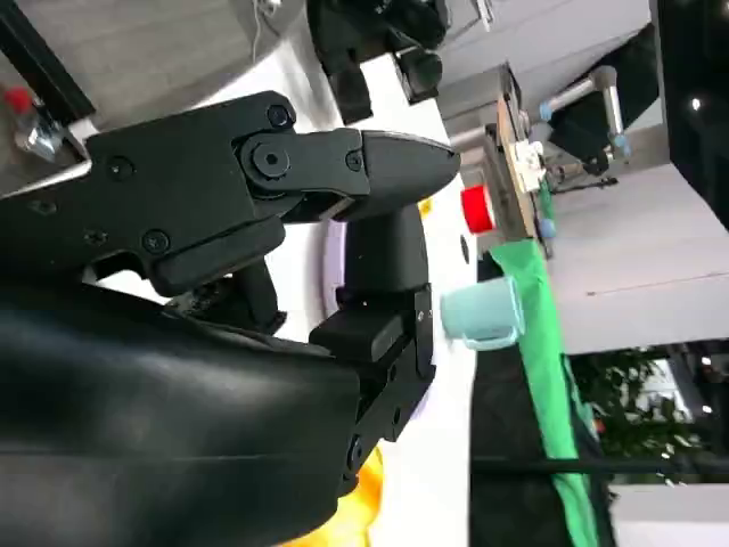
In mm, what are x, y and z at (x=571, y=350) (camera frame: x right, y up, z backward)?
(1274, -450, -2741)

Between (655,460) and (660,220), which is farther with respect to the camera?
(660,220)

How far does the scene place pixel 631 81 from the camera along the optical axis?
2.809 metres

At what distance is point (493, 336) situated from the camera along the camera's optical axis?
58.0 centimetres

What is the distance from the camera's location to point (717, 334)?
248.4 centimetres

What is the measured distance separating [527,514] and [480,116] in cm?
218.3

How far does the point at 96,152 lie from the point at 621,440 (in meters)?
4.584

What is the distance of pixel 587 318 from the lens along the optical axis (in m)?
2.593

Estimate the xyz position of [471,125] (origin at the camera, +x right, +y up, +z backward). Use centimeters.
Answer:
(59.4, 84.8, -248.6)

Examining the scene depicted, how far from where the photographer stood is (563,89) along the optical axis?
269.5 cm

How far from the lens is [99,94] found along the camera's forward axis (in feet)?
3.261

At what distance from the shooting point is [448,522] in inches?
18.52

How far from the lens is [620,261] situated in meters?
2.588

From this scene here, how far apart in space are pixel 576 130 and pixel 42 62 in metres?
2.861

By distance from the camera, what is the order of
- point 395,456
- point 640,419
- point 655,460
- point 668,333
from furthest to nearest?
1. point 640,419
2. point 668,333
3. point 655,460
4. point 395,456

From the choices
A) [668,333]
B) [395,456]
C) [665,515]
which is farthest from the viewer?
[668,333]

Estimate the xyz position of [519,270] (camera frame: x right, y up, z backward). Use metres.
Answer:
(0.408, 0.018, -1.172)

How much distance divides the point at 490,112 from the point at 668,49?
2.186 meters

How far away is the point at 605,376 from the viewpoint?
412.6 centimetres

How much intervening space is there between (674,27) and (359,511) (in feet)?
14.652

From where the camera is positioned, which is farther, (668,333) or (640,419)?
(640,419)

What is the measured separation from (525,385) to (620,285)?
6.201 feet
